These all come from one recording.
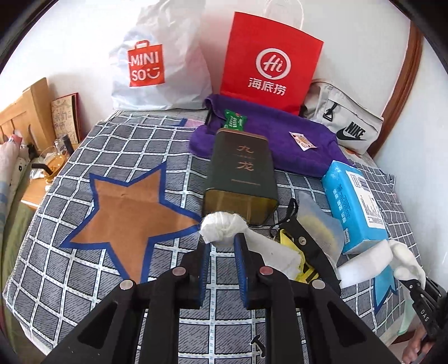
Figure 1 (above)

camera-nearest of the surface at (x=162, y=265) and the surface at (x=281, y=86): surface at (x=162, y=265)
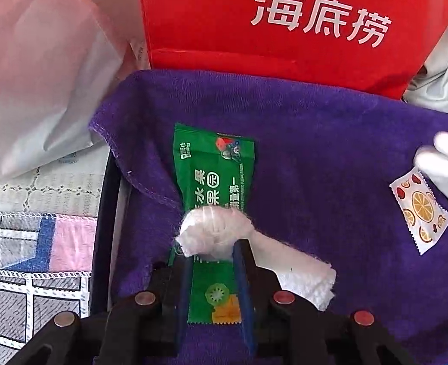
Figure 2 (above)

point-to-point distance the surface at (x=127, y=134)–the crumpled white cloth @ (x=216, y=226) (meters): 0.076
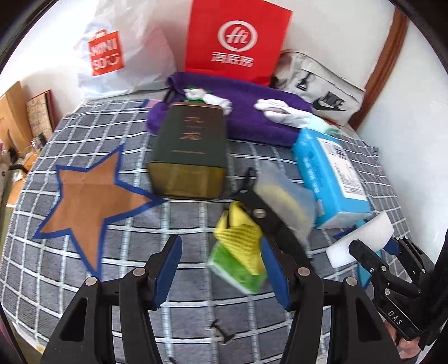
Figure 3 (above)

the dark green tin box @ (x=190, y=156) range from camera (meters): 0.157
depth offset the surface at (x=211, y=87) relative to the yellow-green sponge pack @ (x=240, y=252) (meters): 0.220
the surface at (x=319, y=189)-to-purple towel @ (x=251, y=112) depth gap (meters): 0.123
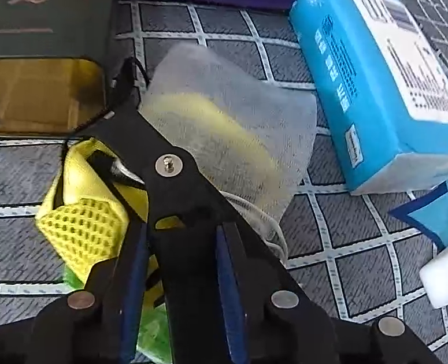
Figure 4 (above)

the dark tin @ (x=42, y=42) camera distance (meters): 0.119
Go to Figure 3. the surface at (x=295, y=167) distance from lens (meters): 0.272
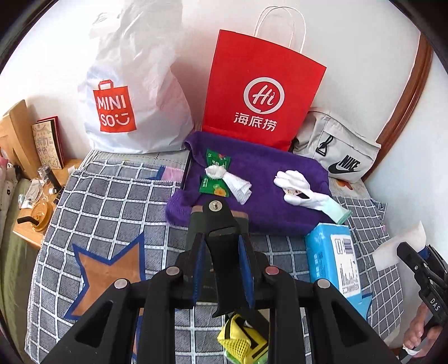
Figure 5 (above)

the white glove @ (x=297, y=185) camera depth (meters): 0.350
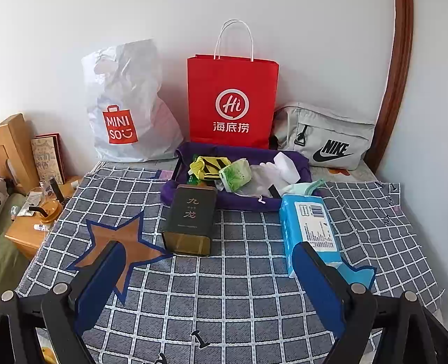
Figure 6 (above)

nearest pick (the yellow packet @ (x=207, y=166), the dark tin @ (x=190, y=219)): dark tin
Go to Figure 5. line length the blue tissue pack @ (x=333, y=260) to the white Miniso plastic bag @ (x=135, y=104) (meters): 0.404
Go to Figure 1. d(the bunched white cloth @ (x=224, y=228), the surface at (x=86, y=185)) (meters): 0.222
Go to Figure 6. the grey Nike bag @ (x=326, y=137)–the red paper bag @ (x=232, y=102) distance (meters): 0.289
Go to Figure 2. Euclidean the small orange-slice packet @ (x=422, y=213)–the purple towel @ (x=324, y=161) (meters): 0.101
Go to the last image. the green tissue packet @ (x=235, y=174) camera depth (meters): 0.486
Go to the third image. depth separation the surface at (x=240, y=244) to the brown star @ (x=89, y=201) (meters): 0.025
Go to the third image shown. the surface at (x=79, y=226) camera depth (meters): 0.150
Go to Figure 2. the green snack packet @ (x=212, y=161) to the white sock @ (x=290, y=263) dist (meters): 0.081
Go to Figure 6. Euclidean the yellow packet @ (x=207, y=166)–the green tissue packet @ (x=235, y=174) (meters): 0.069
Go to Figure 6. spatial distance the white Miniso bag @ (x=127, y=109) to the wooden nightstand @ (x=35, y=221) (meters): 0.562
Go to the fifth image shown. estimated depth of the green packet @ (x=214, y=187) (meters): 0.313
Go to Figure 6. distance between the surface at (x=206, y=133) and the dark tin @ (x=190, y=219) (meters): 0.308
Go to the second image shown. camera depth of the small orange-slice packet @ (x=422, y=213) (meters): 0.174
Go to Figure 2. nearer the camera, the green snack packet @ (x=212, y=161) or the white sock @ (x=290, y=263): white sock
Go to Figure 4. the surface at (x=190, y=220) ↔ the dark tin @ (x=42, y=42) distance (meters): 0.091
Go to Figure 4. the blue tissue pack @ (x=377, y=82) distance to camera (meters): 0.176
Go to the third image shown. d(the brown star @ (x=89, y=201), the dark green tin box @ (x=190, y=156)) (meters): 0.144
